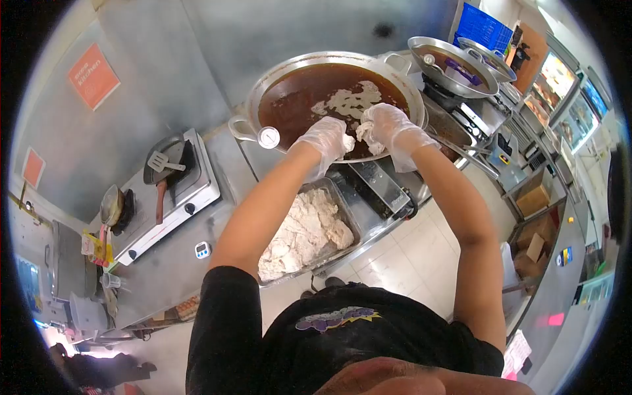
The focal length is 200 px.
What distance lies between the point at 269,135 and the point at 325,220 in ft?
1.08

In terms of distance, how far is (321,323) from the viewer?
25.1 cm

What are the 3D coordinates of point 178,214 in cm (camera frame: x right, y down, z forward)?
(-55.2, 7.6, 65.6)

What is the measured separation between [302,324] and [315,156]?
10.59 inches

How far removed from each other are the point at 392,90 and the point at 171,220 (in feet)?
3.18

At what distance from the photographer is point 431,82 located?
86.2cm

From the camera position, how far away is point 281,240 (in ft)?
2.03

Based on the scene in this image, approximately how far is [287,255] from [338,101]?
1.672ft

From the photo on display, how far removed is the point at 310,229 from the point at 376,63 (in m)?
0.67

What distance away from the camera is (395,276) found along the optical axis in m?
1.41

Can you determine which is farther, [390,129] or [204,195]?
[204,195]

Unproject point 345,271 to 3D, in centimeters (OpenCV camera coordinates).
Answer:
(20.4, 57.3, 143.2)

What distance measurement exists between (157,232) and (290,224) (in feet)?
1.93

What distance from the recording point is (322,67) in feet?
2.19

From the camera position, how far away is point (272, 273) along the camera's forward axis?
1.968 feet

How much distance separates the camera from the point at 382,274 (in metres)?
1.42

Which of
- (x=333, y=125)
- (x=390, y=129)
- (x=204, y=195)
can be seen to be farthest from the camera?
(x=204, y=195)

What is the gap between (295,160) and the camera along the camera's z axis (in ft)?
1.04

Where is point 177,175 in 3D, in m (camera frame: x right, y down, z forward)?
(-0.585, -0.080, 0.683)

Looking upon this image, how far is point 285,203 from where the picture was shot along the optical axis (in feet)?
0.98

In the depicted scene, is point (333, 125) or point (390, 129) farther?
point (333, 125)

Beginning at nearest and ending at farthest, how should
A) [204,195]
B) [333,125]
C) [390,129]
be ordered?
[390,129] < [333,125] < [204,195]
